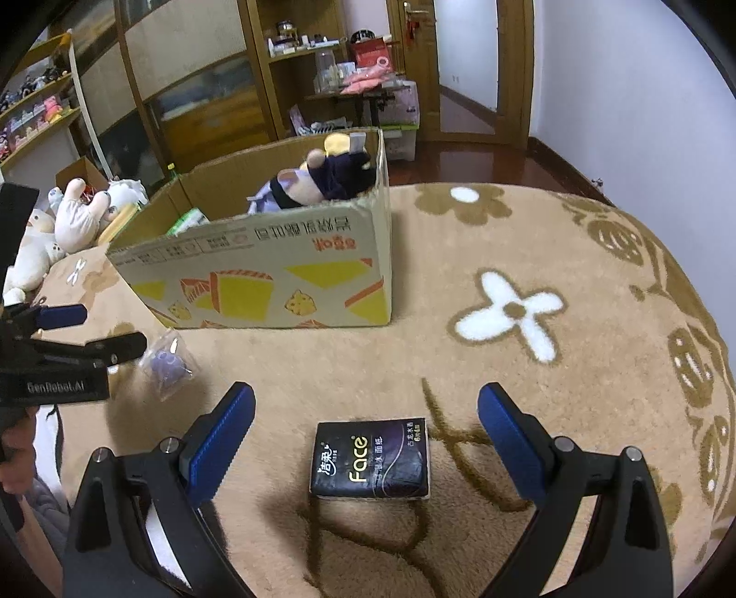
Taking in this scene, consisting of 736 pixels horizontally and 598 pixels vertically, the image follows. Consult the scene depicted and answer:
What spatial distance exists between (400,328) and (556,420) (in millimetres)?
136

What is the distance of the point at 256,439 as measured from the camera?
171 mm

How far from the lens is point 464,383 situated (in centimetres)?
17.9

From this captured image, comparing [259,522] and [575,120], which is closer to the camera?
[259,522]

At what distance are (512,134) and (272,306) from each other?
207.5cm

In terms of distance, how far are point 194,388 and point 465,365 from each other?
8.56 inches

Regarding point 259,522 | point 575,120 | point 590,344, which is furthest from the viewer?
point 575,120

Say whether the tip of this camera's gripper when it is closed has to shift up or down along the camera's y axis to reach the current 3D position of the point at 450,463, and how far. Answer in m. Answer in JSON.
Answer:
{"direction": "down", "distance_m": 0.057}

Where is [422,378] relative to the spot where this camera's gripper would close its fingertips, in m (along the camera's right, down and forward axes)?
(0.037, 0.013, 0.058)

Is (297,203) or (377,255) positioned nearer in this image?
(377,255)

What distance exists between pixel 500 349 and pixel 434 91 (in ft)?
5.96

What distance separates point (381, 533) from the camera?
123 mm

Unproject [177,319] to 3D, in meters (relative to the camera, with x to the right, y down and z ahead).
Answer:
(-0.186, 0.014, 0.235)

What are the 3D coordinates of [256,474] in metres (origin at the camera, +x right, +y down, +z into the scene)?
(-0.072, 0.112, 0.154)

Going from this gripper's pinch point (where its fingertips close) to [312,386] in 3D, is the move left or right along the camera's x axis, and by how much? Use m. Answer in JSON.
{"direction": "left", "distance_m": 0.040}

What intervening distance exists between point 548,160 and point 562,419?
6.337 ft

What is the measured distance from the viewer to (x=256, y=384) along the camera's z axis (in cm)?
20.1

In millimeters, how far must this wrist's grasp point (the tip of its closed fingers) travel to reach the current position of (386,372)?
68

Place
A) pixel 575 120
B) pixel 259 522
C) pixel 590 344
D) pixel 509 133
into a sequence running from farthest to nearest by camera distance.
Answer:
pixel 509 133 → pixel 575 120 → pixel 590 344 → pixel 259 522

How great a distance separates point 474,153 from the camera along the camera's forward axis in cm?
151.6

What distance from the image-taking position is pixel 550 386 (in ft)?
0.53

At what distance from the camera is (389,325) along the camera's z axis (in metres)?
0.22

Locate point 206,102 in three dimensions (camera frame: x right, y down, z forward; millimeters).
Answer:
(-790, -1005, 965)

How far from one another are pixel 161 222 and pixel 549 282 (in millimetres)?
395

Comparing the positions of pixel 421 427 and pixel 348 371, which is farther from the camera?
pixel 348 371

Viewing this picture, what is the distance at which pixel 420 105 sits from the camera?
4.693ft

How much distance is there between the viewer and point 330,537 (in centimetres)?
12.3
